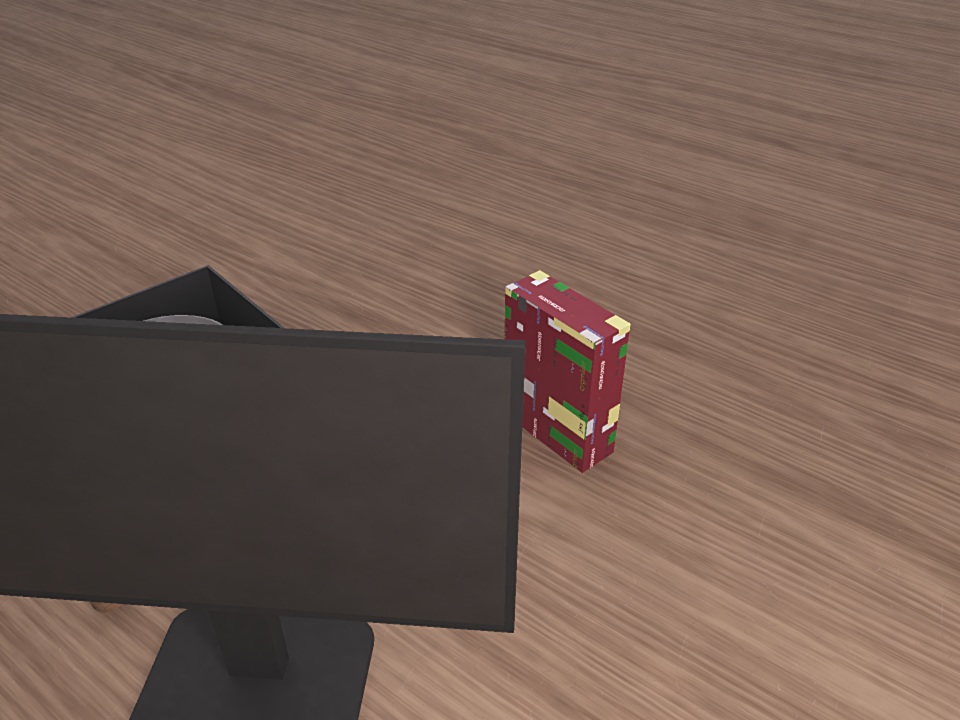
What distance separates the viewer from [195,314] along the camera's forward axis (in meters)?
1.295

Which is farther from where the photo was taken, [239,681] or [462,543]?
[239,681]

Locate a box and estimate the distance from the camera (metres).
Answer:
[568, 367], 1.028 metres

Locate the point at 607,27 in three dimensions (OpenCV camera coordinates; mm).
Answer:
(385, -1005, 2578)

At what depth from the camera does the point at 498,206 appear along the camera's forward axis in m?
1.674

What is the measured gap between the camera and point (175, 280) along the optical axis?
124.5 cm

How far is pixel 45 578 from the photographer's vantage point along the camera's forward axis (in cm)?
76.9

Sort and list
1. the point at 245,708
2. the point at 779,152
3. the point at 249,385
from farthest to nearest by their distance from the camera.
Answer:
the point at 779,152 → the point at 245,708 → the point at 249,385

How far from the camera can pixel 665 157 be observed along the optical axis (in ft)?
6.073

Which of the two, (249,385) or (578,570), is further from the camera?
(578,570)

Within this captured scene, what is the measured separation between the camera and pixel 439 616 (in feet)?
2.469

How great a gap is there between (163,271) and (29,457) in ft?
2.852

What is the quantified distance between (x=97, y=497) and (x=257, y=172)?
122.2 cm

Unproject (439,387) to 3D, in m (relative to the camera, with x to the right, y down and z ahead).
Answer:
(-0.028, 0.019, 0.591)

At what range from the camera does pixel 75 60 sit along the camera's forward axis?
2350 millimetres

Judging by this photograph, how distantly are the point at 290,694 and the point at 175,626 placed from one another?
15.7cm

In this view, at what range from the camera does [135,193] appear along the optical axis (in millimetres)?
1720

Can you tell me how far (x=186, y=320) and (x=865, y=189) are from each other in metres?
1.336
